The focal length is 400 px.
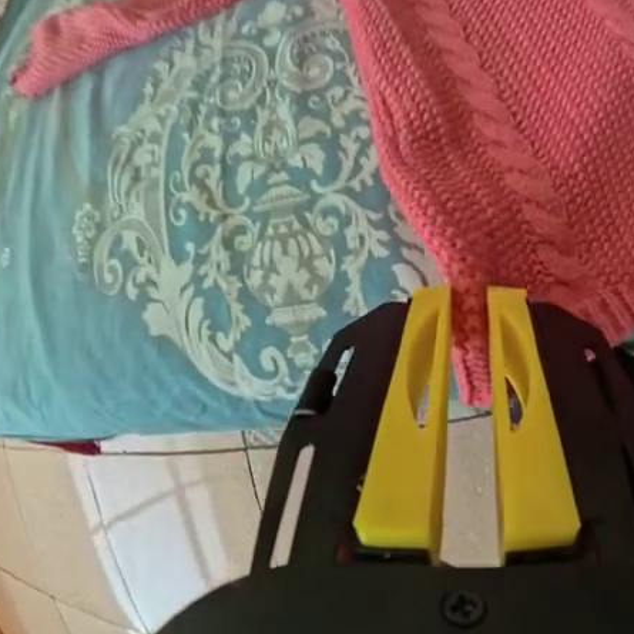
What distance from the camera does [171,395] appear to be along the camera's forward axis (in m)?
0.307

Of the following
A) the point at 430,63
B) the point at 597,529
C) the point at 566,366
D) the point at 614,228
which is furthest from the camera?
the point at 430,63

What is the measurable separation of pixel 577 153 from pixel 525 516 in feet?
0.713

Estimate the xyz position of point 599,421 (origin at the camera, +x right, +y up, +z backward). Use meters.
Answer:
(0.056, -0.022, -0.066)

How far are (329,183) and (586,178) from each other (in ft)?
0.544

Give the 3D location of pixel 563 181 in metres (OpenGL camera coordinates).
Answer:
(0.135, 0.079, -0.188)

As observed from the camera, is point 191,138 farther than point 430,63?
Yes

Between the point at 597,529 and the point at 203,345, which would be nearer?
the point at 597,529

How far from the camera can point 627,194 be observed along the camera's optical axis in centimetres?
17.7

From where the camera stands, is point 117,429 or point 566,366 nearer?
point 566,366

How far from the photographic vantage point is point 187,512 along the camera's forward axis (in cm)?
97.8

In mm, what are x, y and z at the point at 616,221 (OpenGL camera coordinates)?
(166, 56, -179)

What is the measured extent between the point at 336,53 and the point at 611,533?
0.338 meters

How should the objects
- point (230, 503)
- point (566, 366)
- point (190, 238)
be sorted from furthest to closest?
1. point (230, 503)
2. point (190, 238)
3. point (566, 366)

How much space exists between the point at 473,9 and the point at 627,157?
164 millimetres

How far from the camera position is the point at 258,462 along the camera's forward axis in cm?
88.4

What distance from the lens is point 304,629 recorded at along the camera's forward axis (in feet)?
0.161

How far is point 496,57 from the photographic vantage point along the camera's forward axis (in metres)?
0.221

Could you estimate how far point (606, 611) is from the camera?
36mm

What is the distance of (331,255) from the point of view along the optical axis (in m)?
0.261

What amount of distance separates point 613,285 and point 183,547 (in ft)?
3.823

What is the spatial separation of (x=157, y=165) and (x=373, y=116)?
0.195m

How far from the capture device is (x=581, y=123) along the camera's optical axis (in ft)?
0.611
